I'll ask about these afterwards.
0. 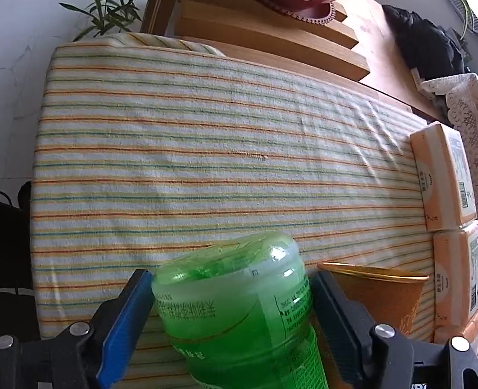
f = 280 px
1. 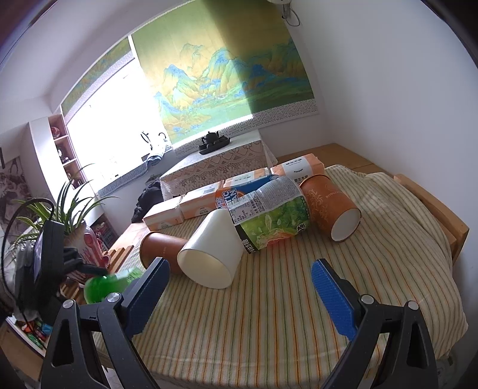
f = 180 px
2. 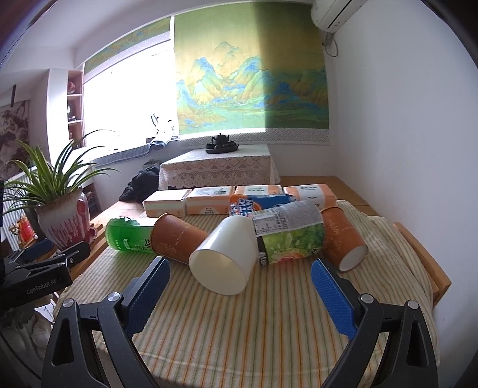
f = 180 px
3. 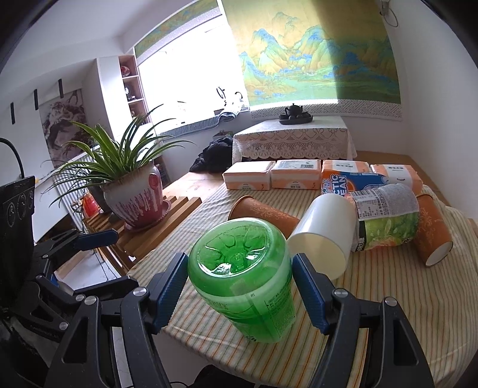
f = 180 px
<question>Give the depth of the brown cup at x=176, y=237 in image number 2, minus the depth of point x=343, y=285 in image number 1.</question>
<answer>7 inches</answer>
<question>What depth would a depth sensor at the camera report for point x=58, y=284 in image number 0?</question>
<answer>4 inches</answer>
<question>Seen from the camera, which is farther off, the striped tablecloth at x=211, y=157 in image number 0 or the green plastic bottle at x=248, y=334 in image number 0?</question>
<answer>the striped tablecloth</answer>
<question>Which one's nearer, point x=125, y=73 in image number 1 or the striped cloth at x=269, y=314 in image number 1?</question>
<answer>the striped cloth at x=269, y=314 in image number 1</answer>
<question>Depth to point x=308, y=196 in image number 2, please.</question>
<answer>15 inches</answer>
